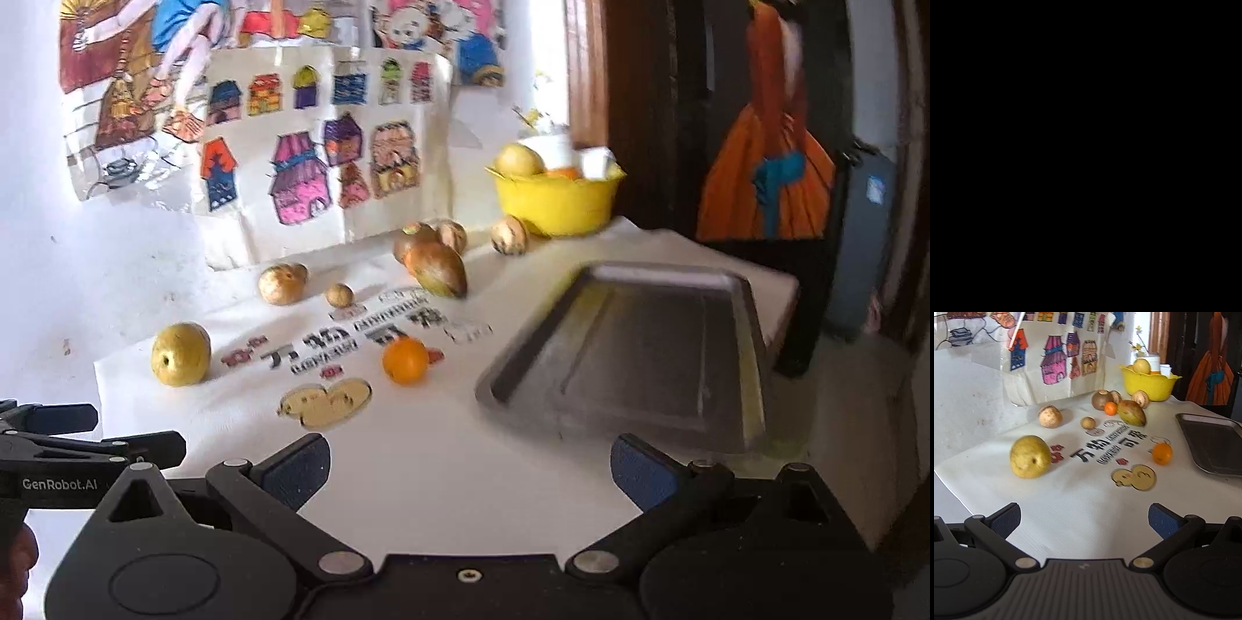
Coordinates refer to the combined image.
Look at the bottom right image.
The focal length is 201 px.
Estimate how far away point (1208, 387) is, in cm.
100.9
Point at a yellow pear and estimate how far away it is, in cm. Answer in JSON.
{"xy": [1030, 456], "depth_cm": 22.4}
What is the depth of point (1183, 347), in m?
0.789
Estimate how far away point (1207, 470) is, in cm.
27.9
